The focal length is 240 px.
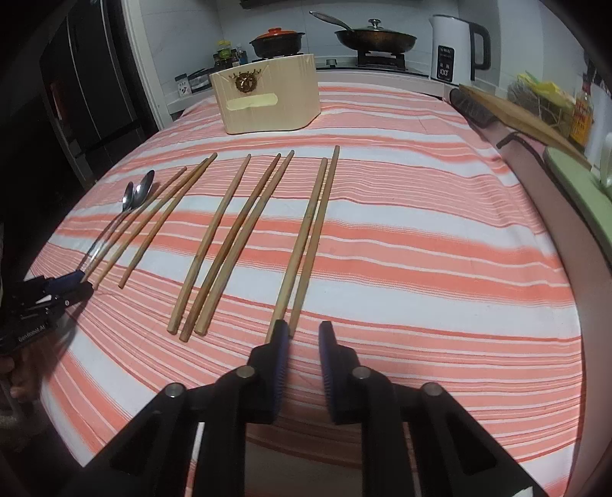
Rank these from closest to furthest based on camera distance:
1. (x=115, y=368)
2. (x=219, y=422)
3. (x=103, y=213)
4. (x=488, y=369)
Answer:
(x=219, y=422) < (x=488, y=369) < (x=115, y=368) < (x=103, y=213)

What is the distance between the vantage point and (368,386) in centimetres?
6.8

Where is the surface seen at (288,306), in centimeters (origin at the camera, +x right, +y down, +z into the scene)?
(-0.8, 2.6, 14.1)

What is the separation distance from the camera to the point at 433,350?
0.359ft

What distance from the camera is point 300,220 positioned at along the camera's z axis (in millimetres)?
188

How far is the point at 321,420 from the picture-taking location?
97 mm

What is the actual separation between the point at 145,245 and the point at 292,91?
0.946 feet

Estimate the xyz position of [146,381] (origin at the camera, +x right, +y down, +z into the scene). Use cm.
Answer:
(-10.1, 7.6, 11.5)

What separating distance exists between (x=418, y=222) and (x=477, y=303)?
0.263 ft

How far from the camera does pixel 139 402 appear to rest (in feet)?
0.34

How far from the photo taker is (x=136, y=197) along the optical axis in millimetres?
256

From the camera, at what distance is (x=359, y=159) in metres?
0.24

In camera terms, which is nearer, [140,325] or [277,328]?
[277,328]

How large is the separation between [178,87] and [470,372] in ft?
4.00

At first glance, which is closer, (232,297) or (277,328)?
(277,328)

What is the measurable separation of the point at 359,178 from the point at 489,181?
158 millimetres

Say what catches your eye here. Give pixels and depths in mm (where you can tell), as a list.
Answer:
- cutting board [513, 115]
- striped table [421, 237]: 160 mm
- stove [381, 60]
- kettle [455, 50]

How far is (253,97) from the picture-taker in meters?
0.29
